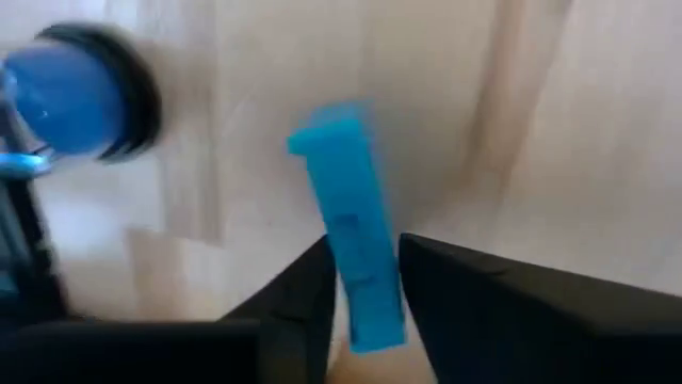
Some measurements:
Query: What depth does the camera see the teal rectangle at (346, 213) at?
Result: That's 84 millimeters.
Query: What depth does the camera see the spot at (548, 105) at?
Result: That's 88 millimeters.
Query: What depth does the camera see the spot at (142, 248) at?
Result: That's 143 millimeters.
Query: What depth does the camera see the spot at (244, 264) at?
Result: That's 134 millimeters.
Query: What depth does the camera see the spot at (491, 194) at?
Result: That's 101 millimeters.
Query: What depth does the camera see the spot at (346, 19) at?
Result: That's 90 millimeters.
